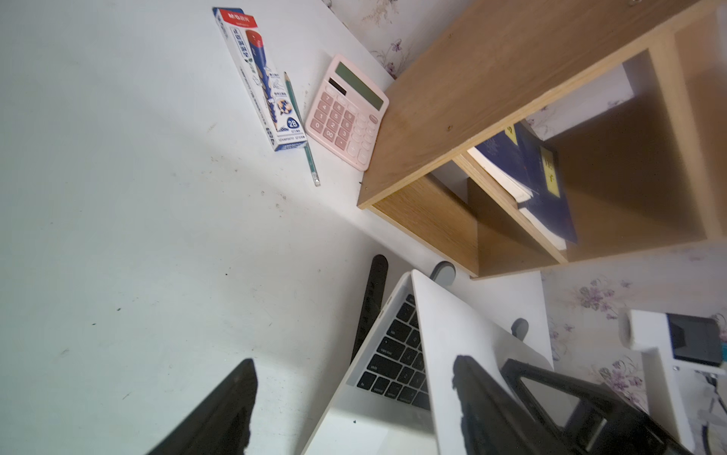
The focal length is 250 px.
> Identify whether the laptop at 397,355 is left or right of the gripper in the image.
Right
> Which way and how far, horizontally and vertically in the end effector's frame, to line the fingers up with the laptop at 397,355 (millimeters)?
Right: 39 mm, then down: 146 mm
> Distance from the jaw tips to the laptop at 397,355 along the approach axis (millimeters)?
117 mm
